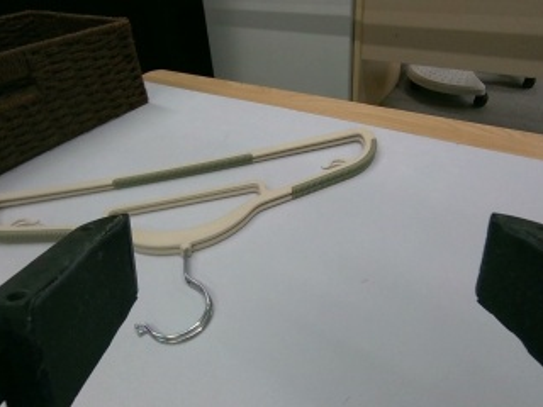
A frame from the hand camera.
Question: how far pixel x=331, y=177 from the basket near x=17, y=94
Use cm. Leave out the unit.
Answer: 37.5

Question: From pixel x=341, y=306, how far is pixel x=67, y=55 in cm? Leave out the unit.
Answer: 43.5

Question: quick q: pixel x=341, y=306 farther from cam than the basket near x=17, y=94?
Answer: No

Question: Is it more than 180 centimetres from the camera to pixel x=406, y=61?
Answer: No

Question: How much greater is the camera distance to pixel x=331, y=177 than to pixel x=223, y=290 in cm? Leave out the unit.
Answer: 8.5

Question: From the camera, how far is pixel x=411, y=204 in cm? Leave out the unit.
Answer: 32.3

